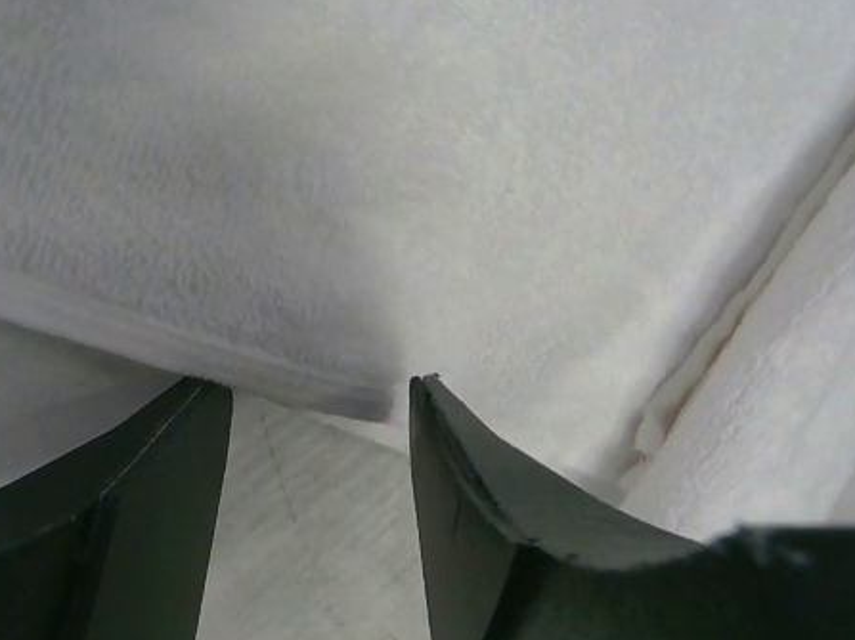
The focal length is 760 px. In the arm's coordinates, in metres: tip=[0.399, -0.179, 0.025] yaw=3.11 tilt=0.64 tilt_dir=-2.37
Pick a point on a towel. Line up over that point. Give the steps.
Towel: pixel (312, 121)
Where the gripper would land: (304, 376)
Gap right in the image: about 0.005 m
Gap up in the image: about 0.050 m
Image right, in the arm's axes = (cos(yaw), sin(yaw)) = (cos(3.11), sin(3.11)) = (-1.000, 0.032)
Image up, in the arm's axes = (-sin(yaw), cos(yaw)) = (-0.032, -1.000)
Move = gap right * image right + gap up * image up = 0.005 * (-1.000, 0.032) + 0.050 * (-0.032, -1.000) = (-0.007, -0.050) m
New position = tip + move = (0.399, -0.179) + (-0.007, -0.050) = (0.392, -0.229) m
Length of the move = sqrt((-0.007)^2 + (-0.050)^2) = 0.050 m
Already lined up (within 0.02 m)? 0.050 >= 0.02, so no
